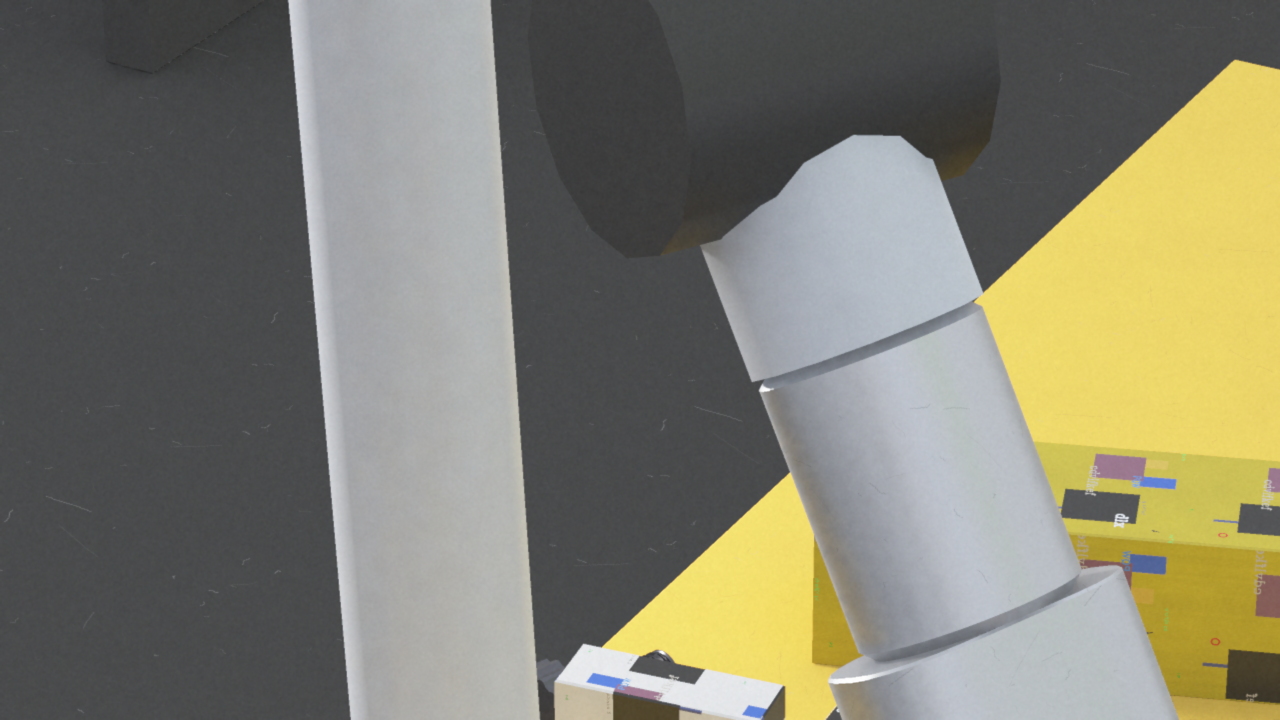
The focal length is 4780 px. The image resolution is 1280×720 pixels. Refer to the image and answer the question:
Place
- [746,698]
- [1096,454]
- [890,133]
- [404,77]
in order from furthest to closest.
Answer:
1. [1096,454]
2. [746,698]
3. [404,77]
4. [890,133]

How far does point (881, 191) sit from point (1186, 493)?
844mm

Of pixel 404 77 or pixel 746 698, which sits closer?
pixel 404 77

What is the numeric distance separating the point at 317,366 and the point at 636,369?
0.25m

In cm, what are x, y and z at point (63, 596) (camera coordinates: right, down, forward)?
(-41.9, 17.2, 347.0)

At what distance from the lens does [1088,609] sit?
3.672 feet

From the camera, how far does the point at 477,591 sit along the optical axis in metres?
1.44

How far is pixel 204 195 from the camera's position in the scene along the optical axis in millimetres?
4039

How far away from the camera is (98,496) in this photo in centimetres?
359.7

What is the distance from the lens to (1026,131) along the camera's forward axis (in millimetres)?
4141

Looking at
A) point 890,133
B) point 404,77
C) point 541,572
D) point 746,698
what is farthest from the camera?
point 541,572

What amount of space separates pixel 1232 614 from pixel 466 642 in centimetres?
54.2

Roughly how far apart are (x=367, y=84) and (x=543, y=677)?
20.65 inches

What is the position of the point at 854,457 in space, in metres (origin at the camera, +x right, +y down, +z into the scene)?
(0.050, 0.023, 1.109)

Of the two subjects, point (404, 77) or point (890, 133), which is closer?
point (890, 133)

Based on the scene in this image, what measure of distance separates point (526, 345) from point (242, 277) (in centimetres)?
26.3

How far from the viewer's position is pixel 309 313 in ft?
12.64

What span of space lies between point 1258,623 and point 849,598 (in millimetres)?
808

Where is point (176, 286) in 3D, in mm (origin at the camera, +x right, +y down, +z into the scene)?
(-378, -60, 3894)

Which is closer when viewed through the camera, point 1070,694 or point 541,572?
point 1070,694

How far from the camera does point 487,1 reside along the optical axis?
1.39 metres

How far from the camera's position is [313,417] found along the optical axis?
12.145ft

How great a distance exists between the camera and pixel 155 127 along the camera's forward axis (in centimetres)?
415.4
